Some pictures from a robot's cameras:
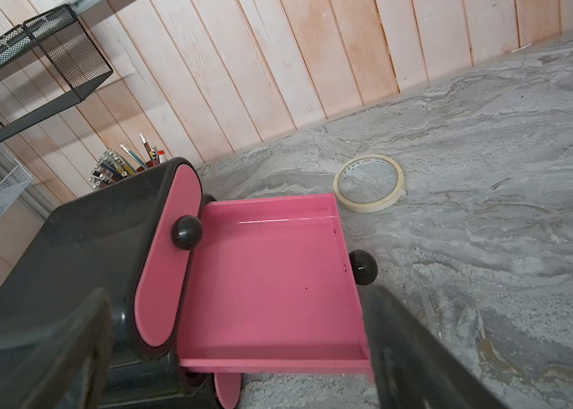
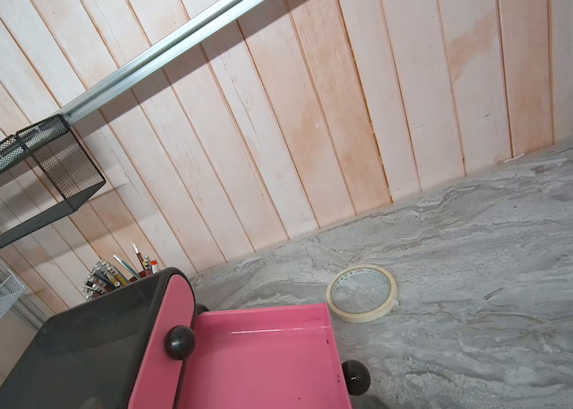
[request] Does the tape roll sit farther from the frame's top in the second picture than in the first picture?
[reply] Yes
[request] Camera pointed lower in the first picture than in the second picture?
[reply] Yes
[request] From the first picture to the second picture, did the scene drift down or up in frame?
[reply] Down
